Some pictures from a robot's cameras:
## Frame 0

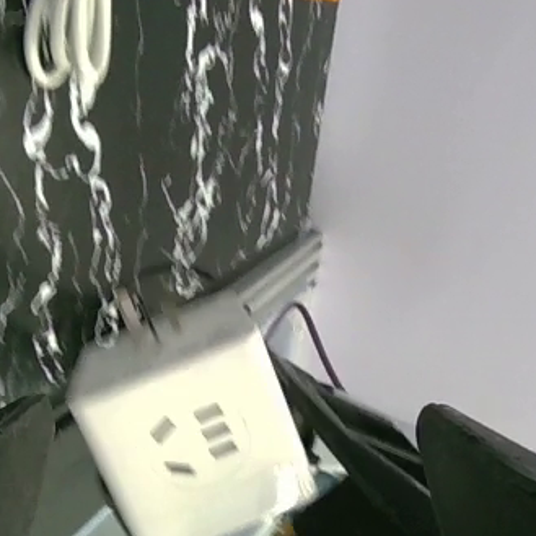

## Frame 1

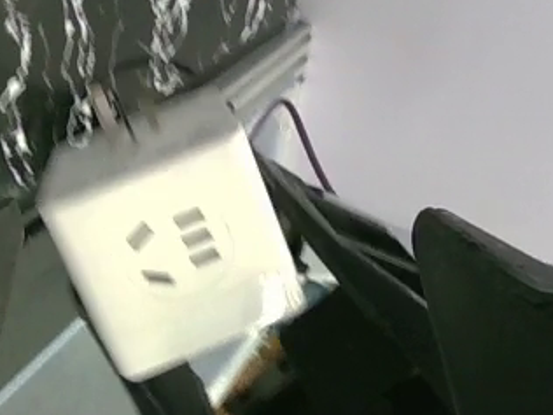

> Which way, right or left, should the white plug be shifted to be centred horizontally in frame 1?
right
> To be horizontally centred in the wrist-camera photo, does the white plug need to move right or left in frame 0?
right
